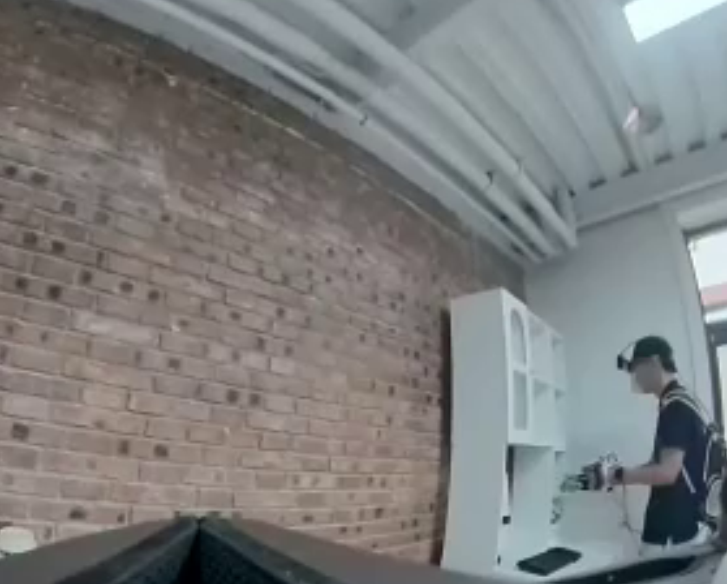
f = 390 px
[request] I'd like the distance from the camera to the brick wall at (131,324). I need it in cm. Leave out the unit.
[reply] 84.5
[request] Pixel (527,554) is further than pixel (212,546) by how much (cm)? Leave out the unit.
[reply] 174.7
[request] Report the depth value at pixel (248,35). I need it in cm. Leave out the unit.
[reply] 122.0
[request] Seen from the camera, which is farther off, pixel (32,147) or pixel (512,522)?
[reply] pixel (512,522)
